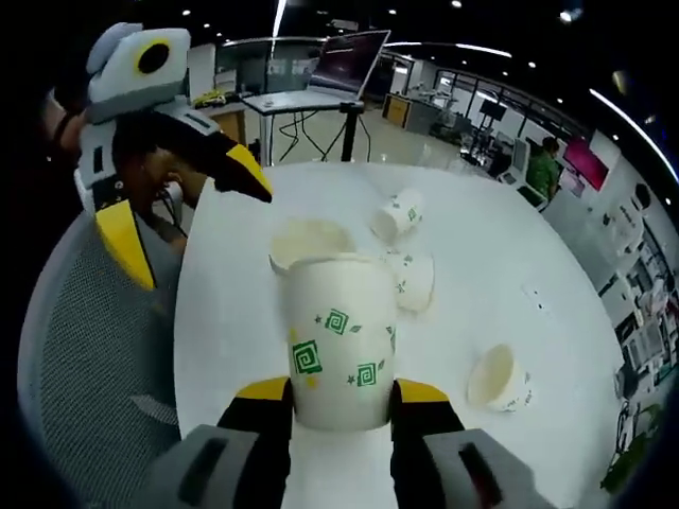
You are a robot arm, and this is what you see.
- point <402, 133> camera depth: 367 centimetres
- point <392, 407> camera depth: 9 centimetres
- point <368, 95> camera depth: 457 centimetres
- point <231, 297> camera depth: 25 centimetres
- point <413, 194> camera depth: 33 centimetres
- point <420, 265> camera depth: 23 centimetres
